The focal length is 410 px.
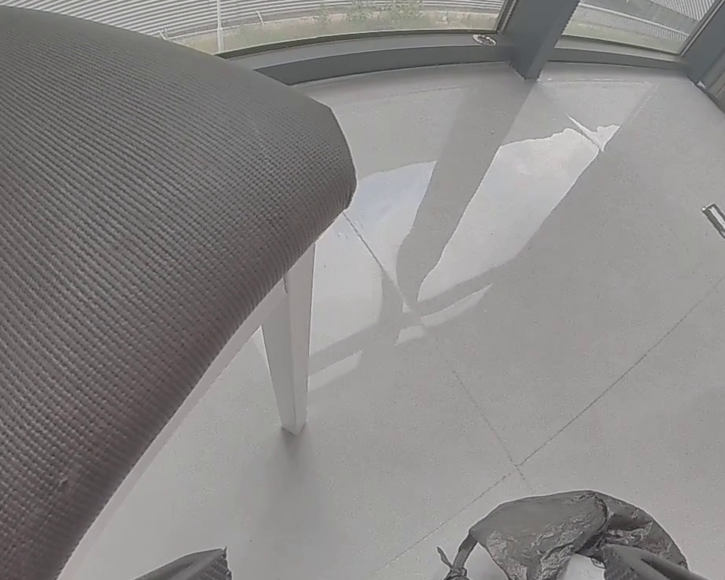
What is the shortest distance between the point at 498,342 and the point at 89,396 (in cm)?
61.3

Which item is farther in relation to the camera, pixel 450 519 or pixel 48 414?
pixel 450 519

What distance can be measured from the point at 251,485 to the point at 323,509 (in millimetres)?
96

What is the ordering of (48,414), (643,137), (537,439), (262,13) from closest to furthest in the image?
(48,414), (537,439), (262,13), (643,137)

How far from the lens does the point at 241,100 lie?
0.14m

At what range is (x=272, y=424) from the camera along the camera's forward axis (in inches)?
19.92

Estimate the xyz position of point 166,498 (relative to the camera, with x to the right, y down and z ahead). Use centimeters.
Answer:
(-24.9, 24.8, 43.4)

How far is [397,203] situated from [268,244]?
64.6 cm

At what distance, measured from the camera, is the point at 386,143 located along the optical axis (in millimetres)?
830

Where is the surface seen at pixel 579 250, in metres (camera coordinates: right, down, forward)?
(0.446, -0.093, 0.775)

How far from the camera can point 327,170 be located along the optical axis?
140 millimetres

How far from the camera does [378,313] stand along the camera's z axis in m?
0.62

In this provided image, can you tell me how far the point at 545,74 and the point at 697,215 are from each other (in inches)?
25.41

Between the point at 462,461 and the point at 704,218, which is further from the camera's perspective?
the point at 704,218

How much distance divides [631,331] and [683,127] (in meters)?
1.21

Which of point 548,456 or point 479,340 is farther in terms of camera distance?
point 479,340

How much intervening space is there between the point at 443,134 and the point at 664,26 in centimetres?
160.0

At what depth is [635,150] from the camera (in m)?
1.06

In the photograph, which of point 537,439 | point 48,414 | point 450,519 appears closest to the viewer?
point 48,414

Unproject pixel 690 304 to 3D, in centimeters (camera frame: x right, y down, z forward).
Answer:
(76.0, 0.7, 76.7)

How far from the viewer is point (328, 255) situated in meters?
0.66

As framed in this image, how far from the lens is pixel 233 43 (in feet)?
2.66

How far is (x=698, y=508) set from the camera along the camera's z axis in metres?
0.51
